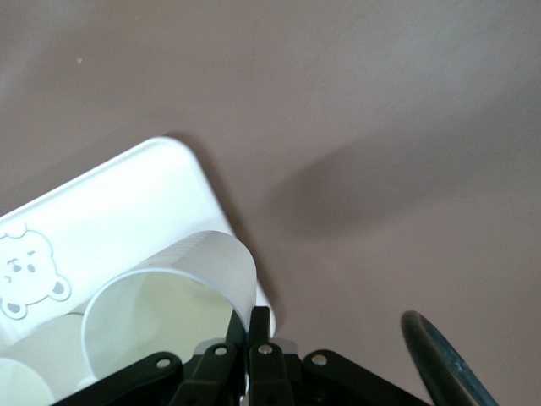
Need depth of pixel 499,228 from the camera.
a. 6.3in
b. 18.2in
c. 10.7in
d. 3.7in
c
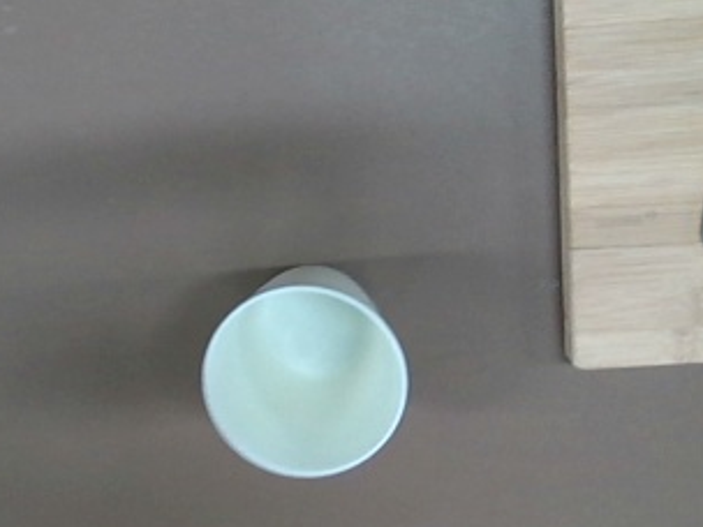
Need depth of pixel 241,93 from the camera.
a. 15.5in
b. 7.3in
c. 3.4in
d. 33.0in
a
